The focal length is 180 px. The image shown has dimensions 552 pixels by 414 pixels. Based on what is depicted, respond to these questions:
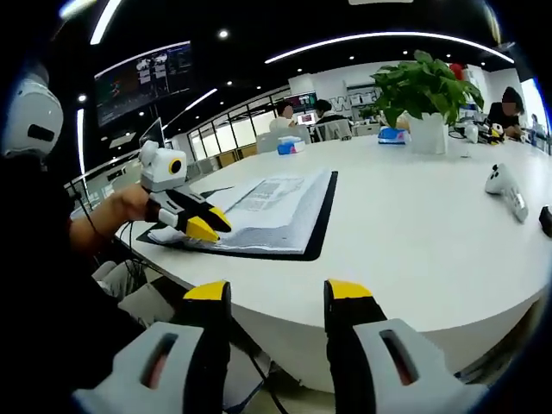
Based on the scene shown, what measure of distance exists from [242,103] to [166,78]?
205.57 inches

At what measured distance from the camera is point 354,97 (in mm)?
3951

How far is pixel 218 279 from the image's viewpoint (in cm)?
18.5

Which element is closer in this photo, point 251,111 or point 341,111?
point 341,111

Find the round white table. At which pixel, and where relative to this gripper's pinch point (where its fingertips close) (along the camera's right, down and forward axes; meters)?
(414, 223), offset (0.151, -0.033, 0.041)

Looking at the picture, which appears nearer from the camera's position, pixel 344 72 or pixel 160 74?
pixel 160 74

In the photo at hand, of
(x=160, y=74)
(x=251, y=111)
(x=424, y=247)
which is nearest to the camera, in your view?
(x=424, y=247)

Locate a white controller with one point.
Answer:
(504, 185)

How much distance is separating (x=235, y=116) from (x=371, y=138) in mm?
5387

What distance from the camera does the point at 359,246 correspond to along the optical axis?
0.568 feet

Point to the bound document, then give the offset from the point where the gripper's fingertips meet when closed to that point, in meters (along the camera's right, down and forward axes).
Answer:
(276, 203), offset (-0.012, -0.058, 0.201)

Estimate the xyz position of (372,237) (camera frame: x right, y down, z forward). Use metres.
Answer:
(0.105, 0.036, 0.178)

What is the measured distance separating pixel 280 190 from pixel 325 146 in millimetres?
663

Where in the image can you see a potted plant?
(423,87)

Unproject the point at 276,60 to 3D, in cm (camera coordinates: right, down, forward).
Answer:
(-0.7, -320.7, 311.4)

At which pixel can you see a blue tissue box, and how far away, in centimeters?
(393, 135), 59.3 centimeters

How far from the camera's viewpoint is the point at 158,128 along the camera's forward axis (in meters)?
0.680

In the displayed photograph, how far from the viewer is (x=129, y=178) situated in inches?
177.90

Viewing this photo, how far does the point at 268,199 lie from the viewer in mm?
355

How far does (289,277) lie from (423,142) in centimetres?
56.0

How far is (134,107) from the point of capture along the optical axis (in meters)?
0.612

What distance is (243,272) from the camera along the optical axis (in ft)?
0.614
